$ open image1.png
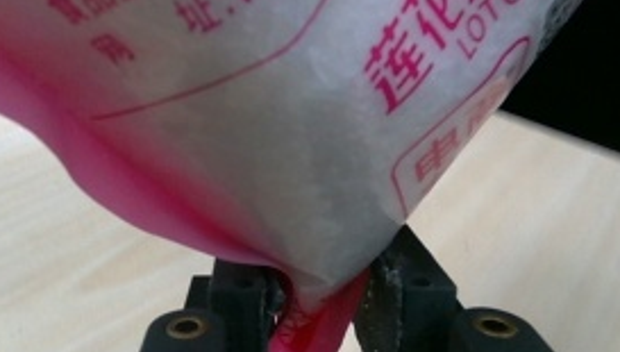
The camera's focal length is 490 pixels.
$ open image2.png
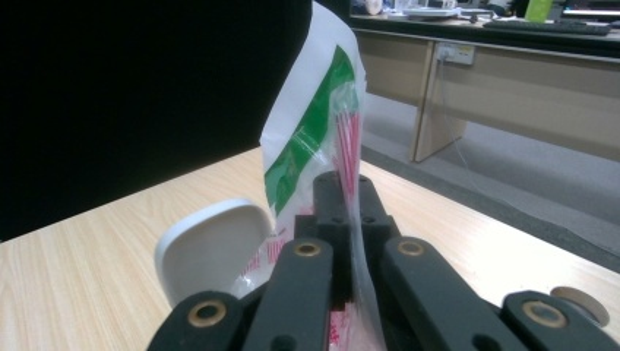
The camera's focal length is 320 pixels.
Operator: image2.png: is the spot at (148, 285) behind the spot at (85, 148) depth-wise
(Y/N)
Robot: N
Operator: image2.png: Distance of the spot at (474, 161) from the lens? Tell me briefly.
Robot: Measured from the camera, the spot at (474, 161) is 195.7cm away.
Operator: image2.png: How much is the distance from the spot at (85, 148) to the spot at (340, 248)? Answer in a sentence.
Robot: distance from the spot at (85, 148) to the spot at (340, 248) is roughly 79.9cm
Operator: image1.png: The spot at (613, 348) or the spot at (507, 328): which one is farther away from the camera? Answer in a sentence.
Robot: As for the spot at (613, 348) and the spot at (507, 328), the farther away is the spot at (613, 348).
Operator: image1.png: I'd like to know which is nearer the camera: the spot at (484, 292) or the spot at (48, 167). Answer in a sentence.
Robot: Comparing how far the spot at (484, 292) and the spot at (48, 167) are from the camera, the nearer is the spot at (484, 292).
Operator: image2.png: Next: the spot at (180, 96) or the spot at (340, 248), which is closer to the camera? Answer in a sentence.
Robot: Out of the spot at (180, 96) and the spot at (340, 248), closest to the camera is the spot at (340, 248).
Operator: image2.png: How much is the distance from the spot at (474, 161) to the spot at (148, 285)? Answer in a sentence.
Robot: The straight-line distance between the spot at (474, 161) and the spot at (148, 285) is 200.9cm.
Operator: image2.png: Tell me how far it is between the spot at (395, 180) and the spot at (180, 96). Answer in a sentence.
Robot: The distance separating the spot at (395, 180) and the spot at (180, 96) is roughly 56.9cm.
